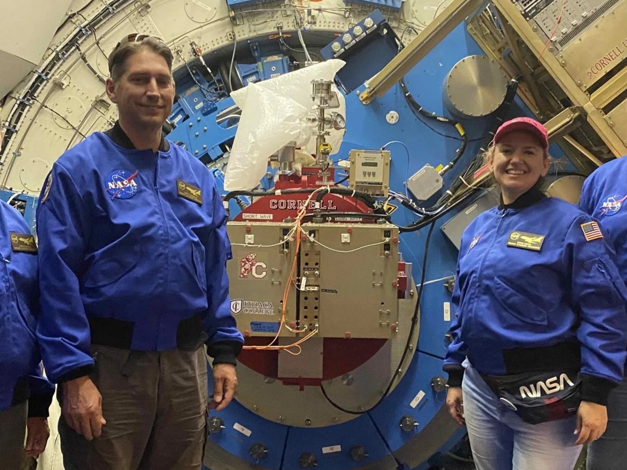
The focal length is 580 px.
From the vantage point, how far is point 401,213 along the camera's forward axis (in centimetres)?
422

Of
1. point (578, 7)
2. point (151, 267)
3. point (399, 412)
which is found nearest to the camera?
point (151, 267)

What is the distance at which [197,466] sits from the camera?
200cm

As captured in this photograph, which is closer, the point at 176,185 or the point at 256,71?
the point at 176,185

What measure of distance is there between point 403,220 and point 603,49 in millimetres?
1678

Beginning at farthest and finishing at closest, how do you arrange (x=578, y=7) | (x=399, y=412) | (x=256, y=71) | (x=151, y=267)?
1. (x=256, y=71)
2. (x=399, y=412)
3. (x=578, y=7)
4. (x=151, y=267)

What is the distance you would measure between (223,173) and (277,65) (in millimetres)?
1298

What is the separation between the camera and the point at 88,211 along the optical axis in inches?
70.8

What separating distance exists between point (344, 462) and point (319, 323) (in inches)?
63.4

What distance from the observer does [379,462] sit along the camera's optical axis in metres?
4.09

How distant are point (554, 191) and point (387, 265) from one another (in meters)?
1.62

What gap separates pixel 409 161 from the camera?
4.27 metres

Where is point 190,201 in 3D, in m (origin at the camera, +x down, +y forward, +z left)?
(-0.11, 1.94, 0.41)

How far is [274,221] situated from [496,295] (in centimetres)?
154

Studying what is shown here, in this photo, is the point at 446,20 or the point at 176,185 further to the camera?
the point at 446,20

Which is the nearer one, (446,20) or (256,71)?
(446,20)

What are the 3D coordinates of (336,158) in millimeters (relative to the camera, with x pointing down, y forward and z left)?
(-564, 4277, -171)

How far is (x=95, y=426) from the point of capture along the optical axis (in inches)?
67.7

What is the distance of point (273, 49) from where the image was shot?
5.00m

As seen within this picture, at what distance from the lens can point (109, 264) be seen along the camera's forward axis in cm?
177

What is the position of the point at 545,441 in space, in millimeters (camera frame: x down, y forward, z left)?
(646, 1784, -726)

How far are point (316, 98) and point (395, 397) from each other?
211cm

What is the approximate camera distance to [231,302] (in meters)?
2.88
